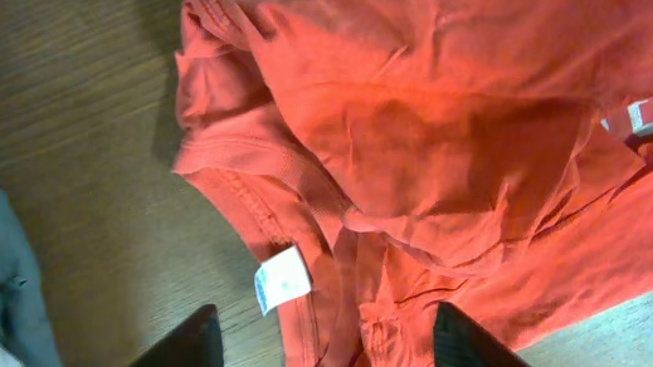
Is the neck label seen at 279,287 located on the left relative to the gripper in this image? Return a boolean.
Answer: true
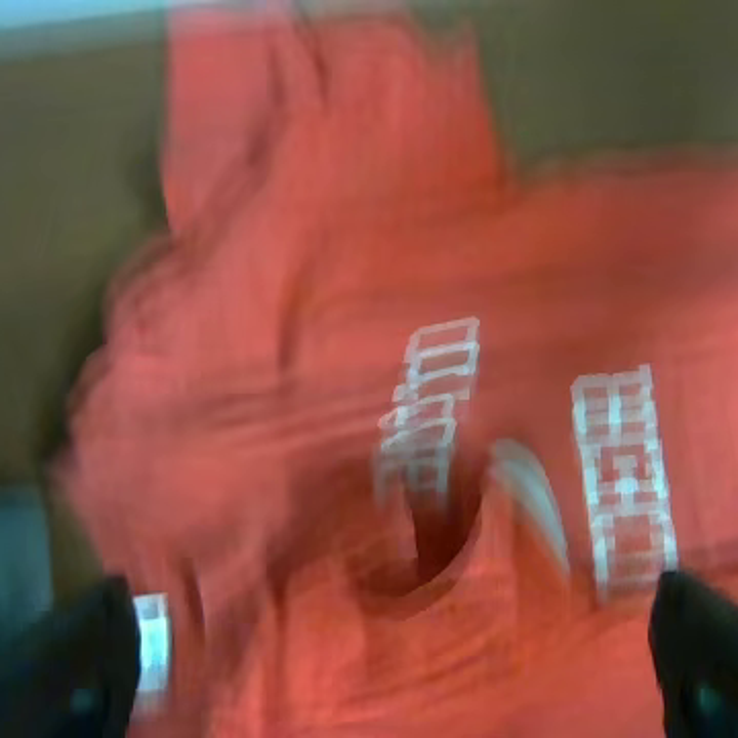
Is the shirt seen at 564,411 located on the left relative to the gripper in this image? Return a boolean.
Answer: false
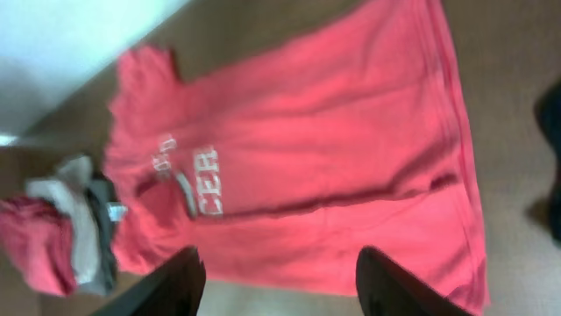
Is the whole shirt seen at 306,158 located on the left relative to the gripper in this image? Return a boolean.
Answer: false
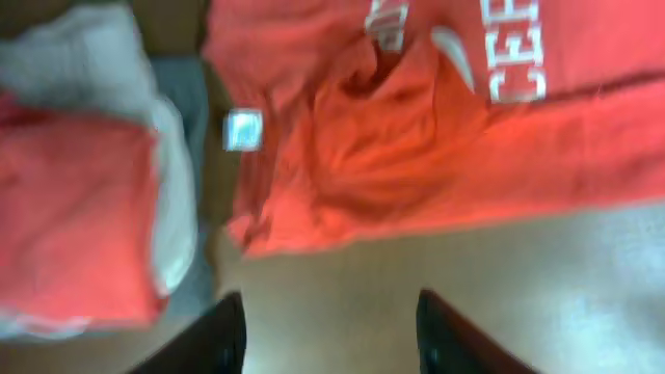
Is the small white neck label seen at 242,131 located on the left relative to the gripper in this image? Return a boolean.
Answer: true
